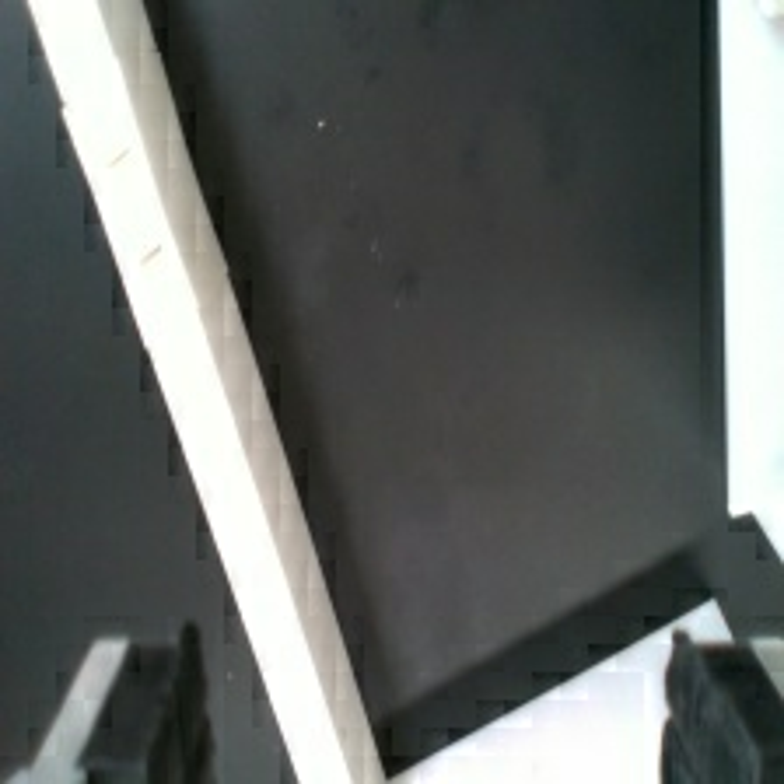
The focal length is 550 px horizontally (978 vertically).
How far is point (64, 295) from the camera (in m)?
0.22
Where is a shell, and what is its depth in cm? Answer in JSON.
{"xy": [211, 386], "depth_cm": 19.5}
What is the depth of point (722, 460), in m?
0.22
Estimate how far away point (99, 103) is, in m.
0.18
